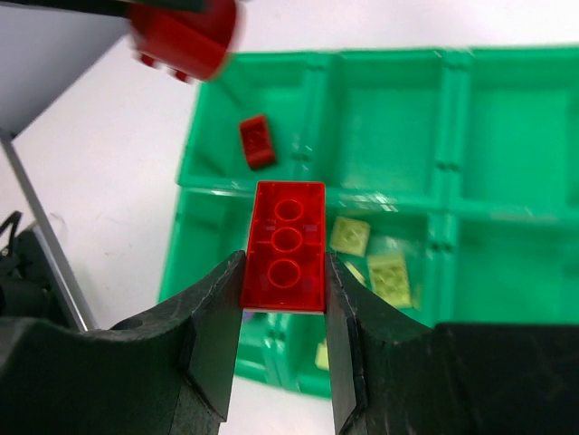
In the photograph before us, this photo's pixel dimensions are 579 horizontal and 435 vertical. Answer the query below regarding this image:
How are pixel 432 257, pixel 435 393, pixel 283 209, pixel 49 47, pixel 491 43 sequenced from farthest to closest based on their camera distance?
1. pixel 49 47
2. pixel 491 43
3. pixel 432 257
4. pixel 283 209
5. pixel 435 393

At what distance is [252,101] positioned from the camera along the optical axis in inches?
16.95

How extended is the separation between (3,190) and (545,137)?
688mm

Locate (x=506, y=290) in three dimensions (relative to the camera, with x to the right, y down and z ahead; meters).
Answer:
(0.193, 0.069, 0.324)

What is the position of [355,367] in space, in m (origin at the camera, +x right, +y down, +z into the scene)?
(0.011, 0.027, 0.064)

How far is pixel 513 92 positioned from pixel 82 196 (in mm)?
532

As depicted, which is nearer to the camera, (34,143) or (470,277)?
(470,277)

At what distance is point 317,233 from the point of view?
0.151 meters

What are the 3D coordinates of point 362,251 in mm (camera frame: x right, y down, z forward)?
(63, 34, 342)

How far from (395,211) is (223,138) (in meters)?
0.212

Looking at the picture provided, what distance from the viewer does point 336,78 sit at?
14.22 inches

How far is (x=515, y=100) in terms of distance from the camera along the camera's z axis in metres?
0.350

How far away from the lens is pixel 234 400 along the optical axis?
37.3 cm

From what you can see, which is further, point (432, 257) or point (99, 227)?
point (99, 227)

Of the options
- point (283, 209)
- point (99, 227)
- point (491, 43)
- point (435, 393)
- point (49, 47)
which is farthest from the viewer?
point (49, 47)

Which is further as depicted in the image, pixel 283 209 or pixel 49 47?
pixel 49 47

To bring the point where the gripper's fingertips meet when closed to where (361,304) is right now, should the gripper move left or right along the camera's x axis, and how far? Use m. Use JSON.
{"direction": "right", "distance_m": 0.022}

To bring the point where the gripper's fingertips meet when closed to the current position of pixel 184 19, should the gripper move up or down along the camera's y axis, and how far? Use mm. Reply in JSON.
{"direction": "up", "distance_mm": 94}

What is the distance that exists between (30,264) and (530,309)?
23.07 inches

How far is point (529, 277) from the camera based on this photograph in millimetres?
320

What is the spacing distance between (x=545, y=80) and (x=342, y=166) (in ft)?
0.684

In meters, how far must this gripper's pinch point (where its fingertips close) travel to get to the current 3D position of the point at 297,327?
0.179

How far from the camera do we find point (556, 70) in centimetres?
32.1

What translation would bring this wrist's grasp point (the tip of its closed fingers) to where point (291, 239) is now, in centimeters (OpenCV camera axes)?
(0.3, -0.8, 0.0)

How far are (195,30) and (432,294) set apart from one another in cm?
23.5

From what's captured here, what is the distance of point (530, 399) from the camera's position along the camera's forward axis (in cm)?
3.0

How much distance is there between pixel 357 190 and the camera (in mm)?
293
